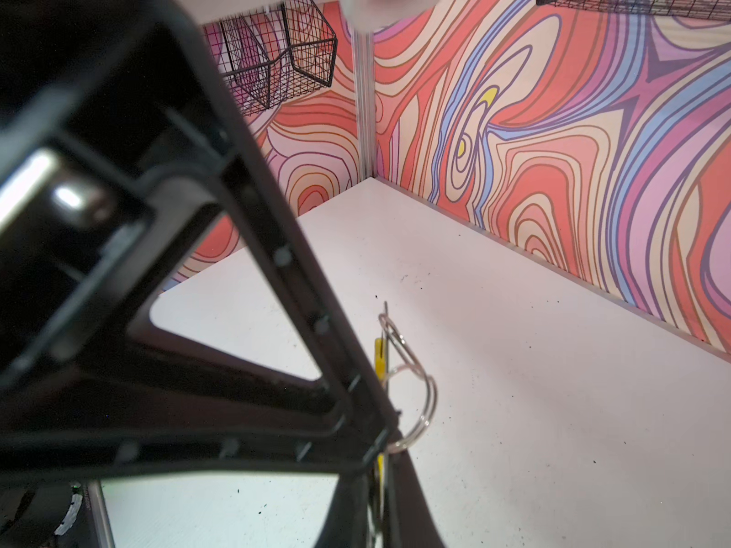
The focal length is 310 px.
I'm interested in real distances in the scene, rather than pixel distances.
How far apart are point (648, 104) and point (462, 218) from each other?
36.3 centimetres

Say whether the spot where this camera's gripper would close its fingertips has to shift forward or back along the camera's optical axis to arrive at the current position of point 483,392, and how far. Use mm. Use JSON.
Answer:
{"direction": "forward", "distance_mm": 330}

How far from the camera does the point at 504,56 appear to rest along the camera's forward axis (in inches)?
19.95

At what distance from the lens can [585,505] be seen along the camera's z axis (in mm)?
333

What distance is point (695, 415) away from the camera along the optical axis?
38.8cm

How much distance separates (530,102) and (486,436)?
1.623ft

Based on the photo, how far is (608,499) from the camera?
336mm

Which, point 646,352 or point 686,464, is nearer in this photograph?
point 686,464

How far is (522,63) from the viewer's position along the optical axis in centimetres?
49.3

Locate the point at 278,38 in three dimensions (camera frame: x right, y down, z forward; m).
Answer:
(-0.158, -0.400, 0.556)

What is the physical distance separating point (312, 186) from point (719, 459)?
0.81 metres

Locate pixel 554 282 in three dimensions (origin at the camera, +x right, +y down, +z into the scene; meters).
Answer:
(0.344, 0.015, 0.552)

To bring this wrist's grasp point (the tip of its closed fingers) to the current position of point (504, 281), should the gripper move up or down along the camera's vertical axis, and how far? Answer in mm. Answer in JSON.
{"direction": "up", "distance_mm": 36}

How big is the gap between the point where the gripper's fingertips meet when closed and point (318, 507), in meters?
0.33

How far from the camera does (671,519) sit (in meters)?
0.32

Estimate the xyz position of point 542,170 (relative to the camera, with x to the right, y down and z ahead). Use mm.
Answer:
(316, -174, 542)

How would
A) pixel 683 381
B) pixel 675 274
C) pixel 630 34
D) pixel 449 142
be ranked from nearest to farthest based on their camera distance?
pixel 630 34
pixel 683 381
pixel 675 274
pixel 449 142

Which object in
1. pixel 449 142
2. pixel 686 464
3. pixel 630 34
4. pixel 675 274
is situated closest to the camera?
pixel 686 464

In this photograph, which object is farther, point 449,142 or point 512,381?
point 449,142

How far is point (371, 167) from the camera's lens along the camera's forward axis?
0.86m

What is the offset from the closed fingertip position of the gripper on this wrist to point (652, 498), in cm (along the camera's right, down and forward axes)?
(31.8, 18.2, 24.0)

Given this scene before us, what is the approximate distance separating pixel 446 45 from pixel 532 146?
23.9 cm

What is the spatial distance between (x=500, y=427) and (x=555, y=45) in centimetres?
51.9

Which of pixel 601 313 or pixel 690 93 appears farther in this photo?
pixel 601 313

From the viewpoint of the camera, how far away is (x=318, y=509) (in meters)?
0.35

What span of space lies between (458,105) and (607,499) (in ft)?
2.02

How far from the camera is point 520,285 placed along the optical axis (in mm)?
553
